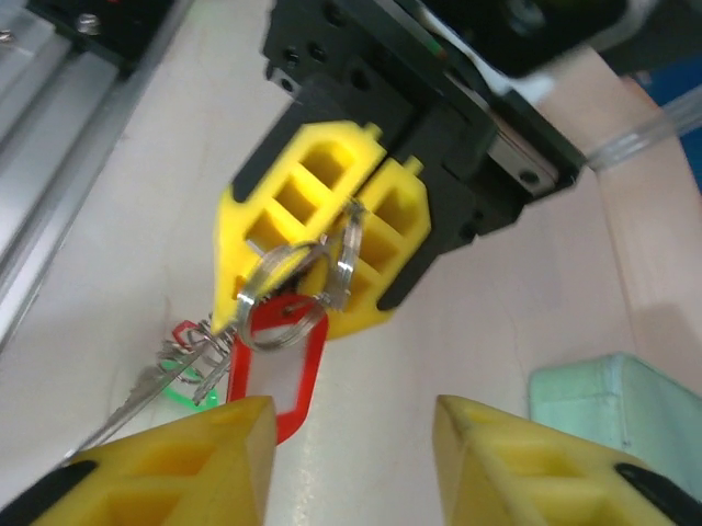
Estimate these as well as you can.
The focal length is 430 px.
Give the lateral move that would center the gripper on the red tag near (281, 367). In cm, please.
left 1.7 centimetres
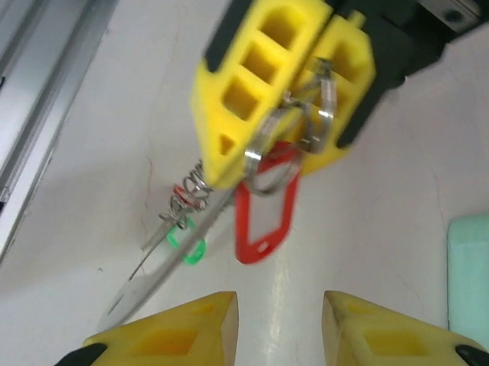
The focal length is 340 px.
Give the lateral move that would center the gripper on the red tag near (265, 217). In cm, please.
left 1.3 centimetres
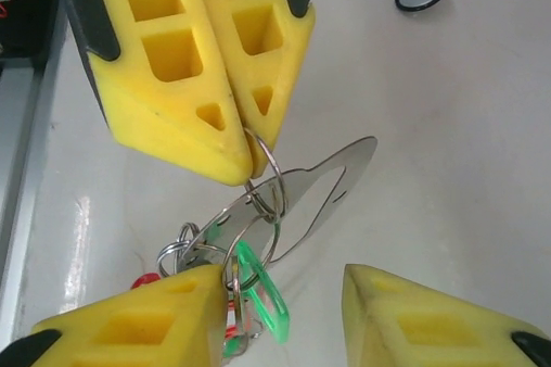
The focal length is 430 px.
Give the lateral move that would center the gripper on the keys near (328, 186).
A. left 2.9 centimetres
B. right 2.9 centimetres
B. right 2.9 centimetres
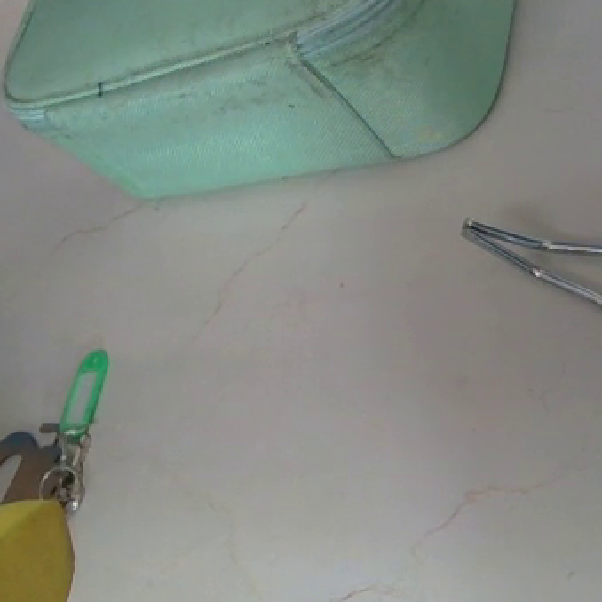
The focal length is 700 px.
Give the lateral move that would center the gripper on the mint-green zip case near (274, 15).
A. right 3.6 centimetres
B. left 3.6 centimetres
B. left 3.6 centimetres
